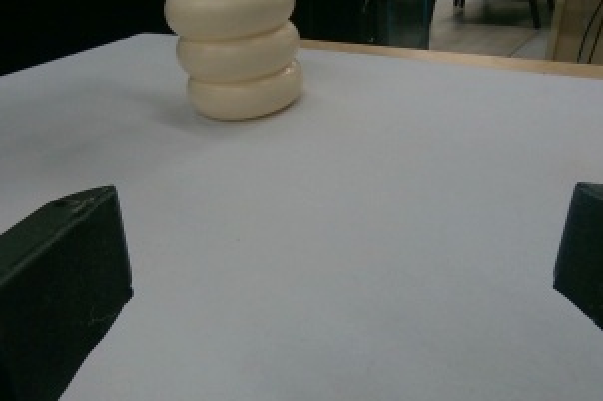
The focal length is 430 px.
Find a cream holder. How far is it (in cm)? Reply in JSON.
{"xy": [238, 36], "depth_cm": 32.5}
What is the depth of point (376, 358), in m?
0.16
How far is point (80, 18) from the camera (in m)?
0.85
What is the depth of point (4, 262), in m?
0.06
